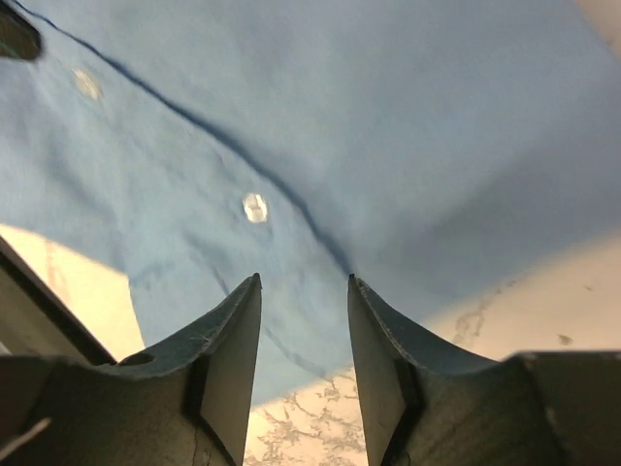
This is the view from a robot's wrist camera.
What is the depth value of the surface at (215, 110)?
(A) 20.0 centimetres
(B) 30.9 centimetres
(A) 20.0 centimetres
is the surface at (68, 150) nearer to camera compared to the surface at (424, 315)
(A) Yes
(B) No
(B) No
What distance separates the surface at (420, 341) from the camera?
(A) 8.4 centimetres
(B) 16.5 centimetres
(A) 8.4 centimetres
Work out which of the surface at (371, 344) and the surface at (108, 167) is closer to the camera.
(A) the surface at (108, 167)
(B) the surface at (371, 344)
(B) the surface at (371, 344)
What's the camera's distance to the surface at (603, 181)?
(A) 3.1 centimetres
(B) 1.4 centimetres
(C) 6.6 centimetres
(D) 14.1 centimetres
(D) 14.1 centimetres
